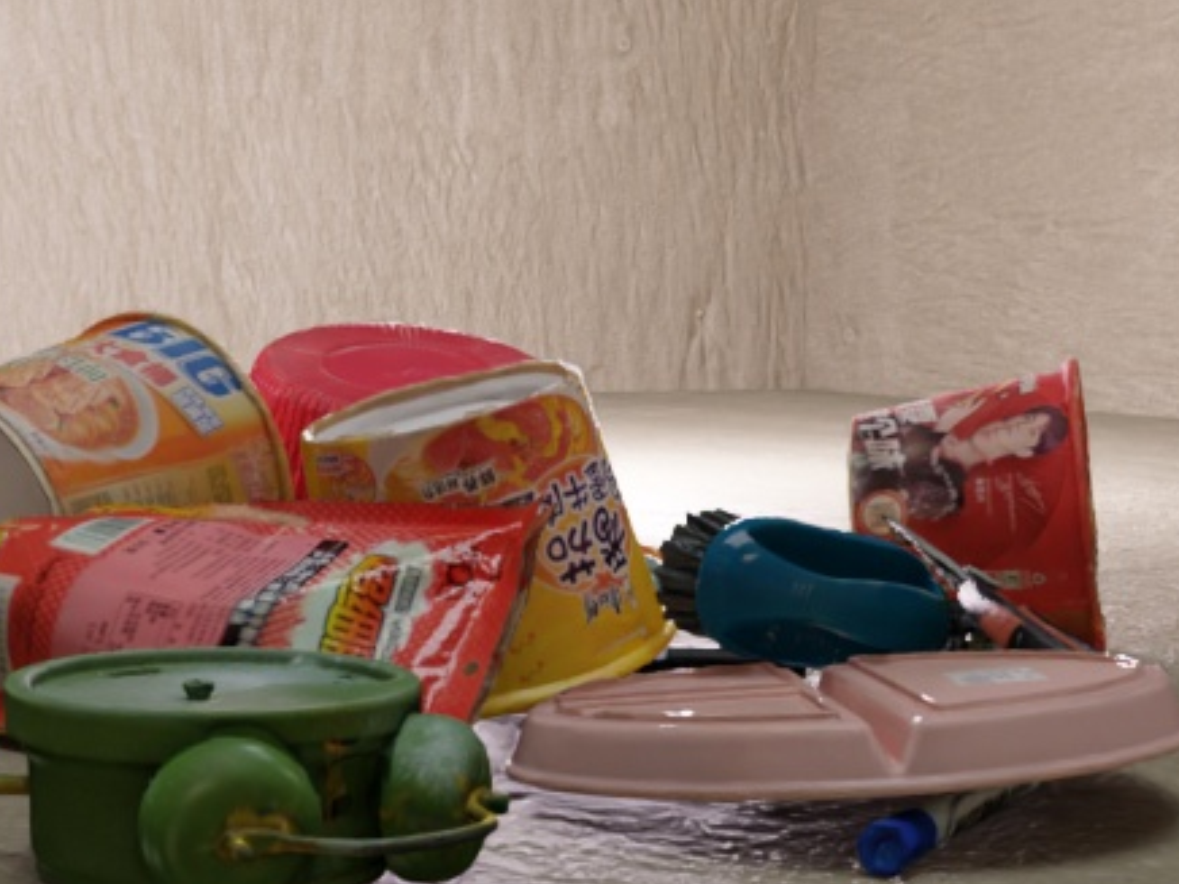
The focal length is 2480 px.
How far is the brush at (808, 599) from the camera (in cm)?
94.8
